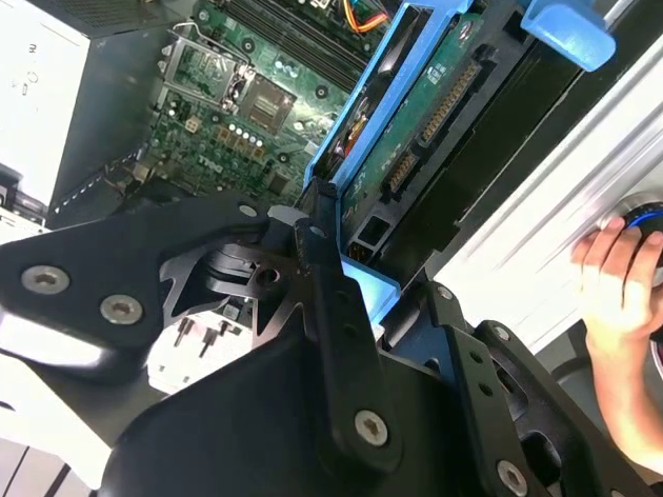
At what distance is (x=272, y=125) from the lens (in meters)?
0.397

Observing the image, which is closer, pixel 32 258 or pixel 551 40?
pixel 32 258

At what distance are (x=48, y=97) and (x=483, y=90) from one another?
0.268m

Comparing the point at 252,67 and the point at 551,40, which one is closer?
the point at 551,40

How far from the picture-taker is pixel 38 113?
0.263 metres

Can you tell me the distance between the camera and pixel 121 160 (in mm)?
393

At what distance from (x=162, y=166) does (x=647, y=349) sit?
0.587 meters

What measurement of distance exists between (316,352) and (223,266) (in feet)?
0.134

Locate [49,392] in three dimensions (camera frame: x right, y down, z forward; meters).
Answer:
(-0.041, 0.021, 0.061)

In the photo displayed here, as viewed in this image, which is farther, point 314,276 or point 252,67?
point 252,67

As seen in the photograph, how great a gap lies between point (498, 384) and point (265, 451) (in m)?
0.053

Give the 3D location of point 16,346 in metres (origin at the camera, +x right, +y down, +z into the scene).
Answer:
(-0.047, 0.015, 0.062)

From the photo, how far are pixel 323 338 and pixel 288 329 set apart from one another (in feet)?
0.057

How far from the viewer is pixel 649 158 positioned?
408mm

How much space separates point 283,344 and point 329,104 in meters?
0.340

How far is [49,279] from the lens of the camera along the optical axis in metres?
0.066

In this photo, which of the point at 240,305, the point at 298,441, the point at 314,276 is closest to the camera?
the point at 298,441

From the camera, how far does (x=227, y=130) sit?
0.396 metres

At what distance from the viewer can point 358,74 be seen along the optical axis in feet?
1.182

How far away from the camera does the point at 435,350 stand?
4.03 inches

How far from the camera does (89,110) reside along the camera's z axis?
283 mm

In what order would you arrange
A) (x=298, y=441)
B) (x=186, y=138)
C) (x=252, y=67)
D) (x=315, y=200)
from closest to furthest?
(x=298, y=441) → (x=315, y=200) → (x=252, y=67) → (x=186, y=138)

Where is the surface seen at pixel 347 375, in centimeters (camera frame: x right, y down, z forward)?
(0.3, 2.1, 7.1)
